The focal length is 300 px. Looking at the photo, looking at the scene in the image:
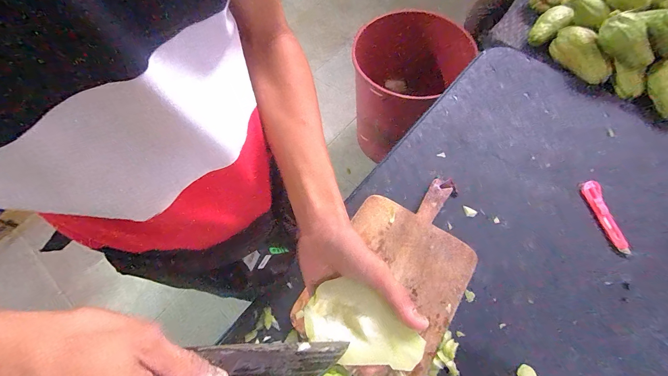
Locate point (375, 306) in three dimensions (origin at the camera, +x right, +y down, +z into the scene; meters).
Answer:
(0.037, 0.107, 0.271)

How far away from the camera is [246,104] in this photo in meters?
0.319

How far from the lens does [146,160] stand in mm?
246

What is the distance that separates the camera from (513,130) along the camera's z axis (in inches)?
27.04

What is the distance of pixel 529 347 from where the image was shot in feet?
1.656

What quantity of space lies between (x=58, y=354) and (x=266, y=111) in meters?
0.257

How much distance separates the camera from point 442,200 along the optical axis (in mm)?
605

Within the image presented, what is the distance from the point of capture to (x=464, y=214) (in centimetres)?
60.8

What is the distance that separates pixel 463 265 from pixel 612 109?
0.567 m

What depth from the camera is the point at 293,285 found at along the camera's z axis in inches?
21.80

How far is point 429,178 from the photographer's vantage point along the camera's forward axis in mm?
635

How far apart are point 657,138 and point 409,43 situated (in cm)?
99.6

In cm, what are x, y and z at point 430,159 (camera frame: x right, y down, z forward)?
(21.3, -6.2, 66.0)

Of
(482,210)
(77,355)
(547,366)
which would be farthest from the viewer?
(482,210)

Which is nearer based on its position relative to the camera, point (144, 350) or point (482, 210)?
point (144, 350)

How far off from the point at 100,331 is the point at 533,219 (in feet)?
2.268

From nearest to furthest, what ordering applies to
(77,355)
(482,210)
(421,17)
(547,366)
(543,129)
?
(77,355), (547,366), (482,210), (543,129), (421,17)

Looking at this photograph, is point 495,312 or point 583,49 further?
point 583,49

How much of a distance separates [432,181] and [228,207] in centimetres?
42.9

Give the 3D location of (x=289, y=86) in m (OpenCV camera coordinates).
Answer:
(-0.050, -0.114, 0.334)

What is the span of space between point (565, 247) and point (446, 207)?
0.233 metres

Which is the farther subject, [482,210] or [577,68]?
[577,68]

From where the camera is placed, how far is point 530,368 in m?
0.493
